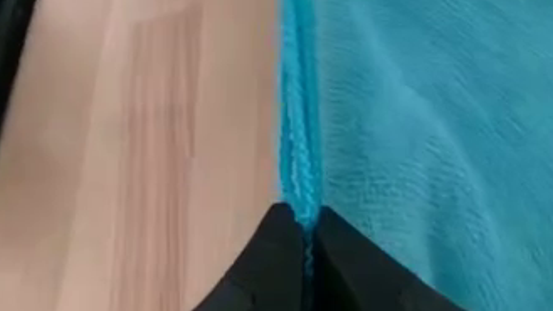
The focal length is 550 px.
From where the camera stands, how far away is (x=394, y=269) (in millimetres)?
75

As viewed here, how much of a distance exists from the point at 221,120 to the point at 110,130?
1.84 inches

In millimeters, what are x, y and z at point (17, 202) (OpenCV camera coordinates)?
(-99, 18, 205)

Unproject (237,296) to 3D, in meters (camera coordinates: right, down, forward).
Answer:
(-0.005, 0.017, 0.068)

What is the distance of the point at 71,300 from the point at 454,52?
0.477 feet

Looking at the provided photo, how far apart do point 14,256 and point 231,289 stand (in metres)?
0.154

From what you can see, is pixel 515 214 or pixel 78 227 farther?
pixel 78 227

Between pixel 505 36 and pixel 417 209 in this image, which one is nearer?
pixel 417 209

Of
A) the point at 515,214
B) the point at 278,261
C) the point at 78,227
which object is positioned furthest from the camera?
the point at 78,227

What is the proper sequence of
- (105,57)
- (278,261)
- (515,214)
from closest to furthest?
1. (278,261)
2. (515,214)
3. (105,57)

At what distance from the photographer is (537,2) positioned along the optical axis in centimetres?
16.7

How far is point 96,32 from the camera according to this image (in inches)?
9.33

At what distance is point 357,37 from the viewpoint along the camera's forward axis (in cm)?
17.1

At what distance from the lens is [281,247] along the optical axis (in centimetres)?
8.2

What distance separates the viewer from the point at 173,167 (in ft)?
0.622

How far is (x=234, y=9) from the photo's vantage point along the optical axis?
0.709 ft

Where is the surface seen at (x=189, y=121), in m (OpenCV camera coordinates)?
(-0.032, -0.012, 0.197)

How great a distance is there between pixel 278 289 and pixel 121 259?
4.80 inches

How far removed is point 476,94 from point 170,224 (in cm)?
10.3

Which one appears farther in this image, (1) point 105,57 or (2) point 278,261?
(1) point 105,57

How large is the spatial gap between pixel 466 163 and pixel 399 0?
6.3 cm

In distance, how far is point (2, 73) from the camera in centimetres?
23.8

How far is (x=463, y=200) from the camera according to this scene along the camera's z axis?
143 mm
